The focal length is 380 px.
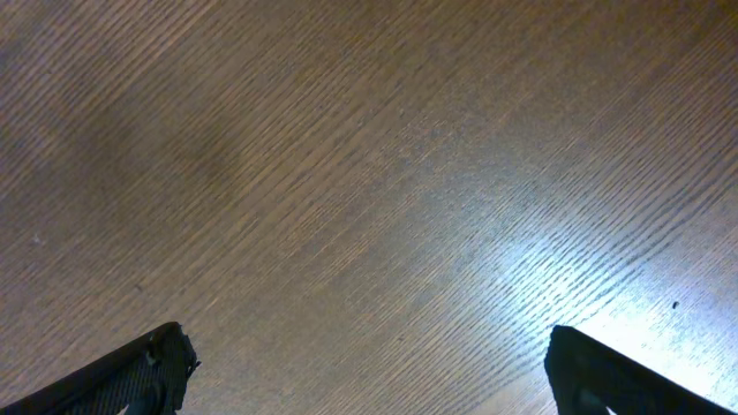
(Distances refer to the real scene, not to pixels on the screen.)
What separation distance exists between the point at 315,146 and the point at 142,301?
0.389 ft

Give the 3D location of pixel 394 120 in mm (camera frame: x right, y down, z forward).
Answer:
(15, -45, 195)

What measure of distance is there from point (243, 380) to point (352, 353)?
6.0 cm

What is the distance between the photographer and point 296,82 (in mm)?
186

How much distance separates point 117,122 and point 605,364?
21.0cm

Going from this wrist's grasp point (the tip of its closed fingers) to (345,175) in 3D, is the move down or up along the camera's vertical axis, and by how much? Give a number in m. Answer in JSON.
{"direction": "up", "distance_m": 0.051}

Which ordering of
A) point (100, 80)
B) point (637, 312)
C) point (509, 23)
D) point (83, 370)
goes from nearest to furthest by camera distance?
point (83, 370), point (100, 80), point (509, 23), point (637, 312)

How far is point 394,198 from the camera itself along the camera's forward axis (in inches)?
7.88

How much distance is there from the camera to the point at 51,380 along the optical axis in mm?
189

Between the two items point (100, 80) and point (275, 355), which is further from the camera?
point (275, 355)

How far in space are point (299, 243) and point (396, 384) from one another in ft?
0.326

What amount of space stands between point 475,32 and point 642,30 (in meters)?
0.098

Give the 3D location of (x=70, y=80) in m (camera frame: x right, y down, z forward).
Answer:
(-0.138, -0.059, 0.174)

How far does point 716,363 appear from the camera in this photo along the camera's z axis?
241 millimetres

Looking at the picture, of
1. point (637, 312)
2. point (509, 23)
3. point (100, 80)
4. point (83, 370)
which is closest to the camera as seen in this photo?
point (83, 370)

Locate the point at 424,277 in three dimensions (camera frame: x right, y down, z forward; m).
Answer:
(0.033, 0.040, 0.208)

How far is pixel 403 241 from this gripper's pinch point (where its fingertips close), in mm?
112

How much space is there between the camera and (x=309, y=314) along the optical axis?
202 mm

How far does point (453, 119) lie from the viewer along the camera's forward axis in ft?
0.652

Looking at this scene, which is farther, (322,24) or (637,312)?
(637,312)

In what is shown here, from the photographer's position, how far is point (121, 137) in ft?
0.589

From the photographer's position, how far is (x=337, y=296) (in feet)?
0.666

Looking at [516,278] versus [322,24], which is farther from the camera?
[516,278]

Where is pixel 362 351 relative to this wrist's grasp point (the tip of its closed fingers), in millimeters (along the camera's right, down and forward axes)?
(-1, 46, 114)

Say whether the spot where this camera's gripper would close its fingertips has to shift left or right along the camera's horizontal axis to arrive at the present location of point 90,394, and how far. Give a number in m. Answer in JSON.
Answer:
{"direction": "left", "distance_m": 0.046}

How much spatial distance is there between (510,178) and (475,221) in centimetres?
3.1

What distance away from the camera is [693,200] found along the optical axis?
0.733 ft
